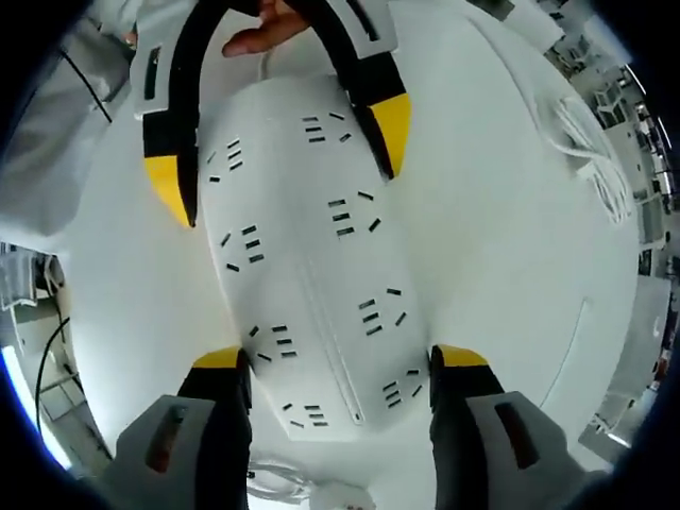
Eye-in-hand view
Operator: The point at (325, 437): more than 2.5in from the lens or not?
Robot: Yes
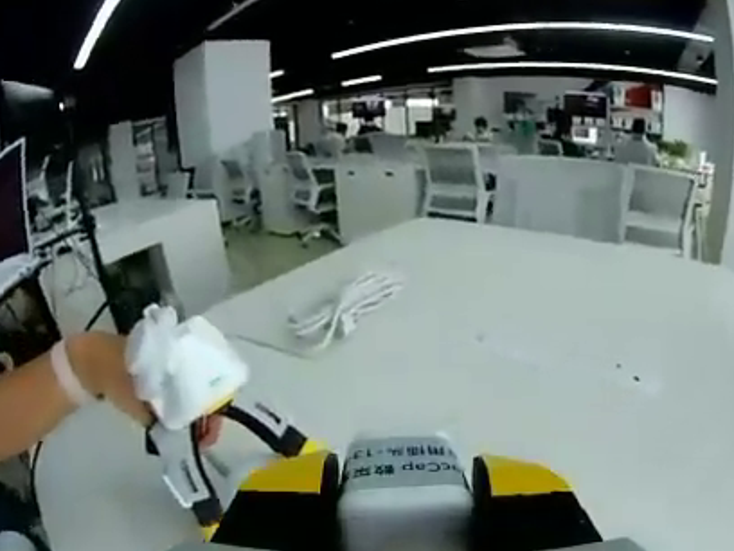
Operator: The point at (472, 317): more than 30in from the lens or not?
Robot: No
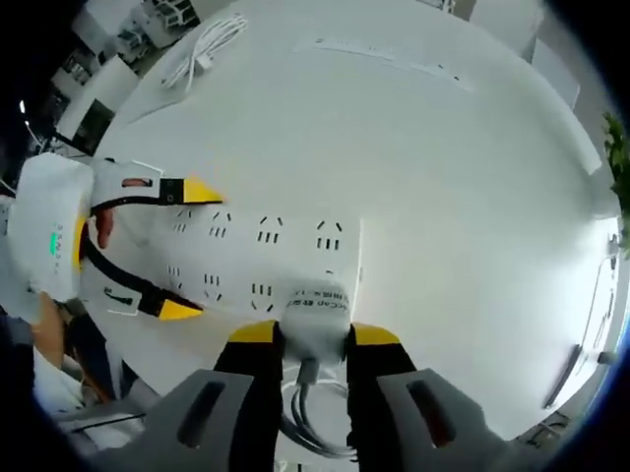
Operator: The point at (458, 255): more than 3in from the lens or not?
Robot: Yes
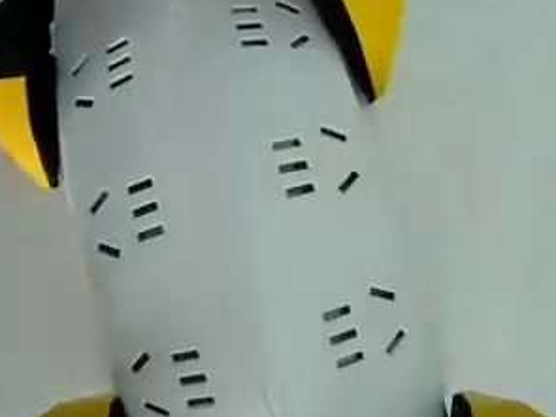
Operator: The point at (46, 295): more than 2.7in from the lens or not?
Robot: Yes
